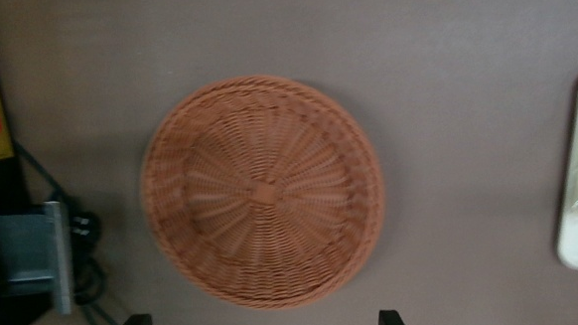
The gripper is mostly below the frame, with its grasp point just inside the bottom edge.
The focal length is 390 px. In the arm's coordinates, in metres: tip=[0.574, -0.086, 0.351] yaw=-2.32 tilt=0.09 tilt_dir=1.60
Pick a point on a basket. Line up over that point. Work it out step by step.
Basket: pixel (262, 192)
Where the gripper would land: (324, 167)
Offset right in the picture: about -0.080 m
Offset up in the picture: about -0.033 m
Picture right, in the arm's axes = (cos(yaw), sin(yaw)) = (cos(-2.32), sin(-2.32)) = (-0.681, -0.732)
Picture up, in the arm's axes = (-sin(yaw), cos(yaw)) = (0.732, -0.681)
Move = offset right * picture right + offset up * picture up = -0.080 * (-0.681, -0.732) + (-0.033) * (0.732, -0.681) = (0.030, 0.081) m
Goal = tip + move = (0.574, -0.086) + (0.030, 0.081) = (0.604, -0.005) m
Length of the move = sqrt(0.030^2 + 0.081^2) = 0.086 m
Lined up before the move (within 0.02 m)? 0.086 >= 0.02, so no
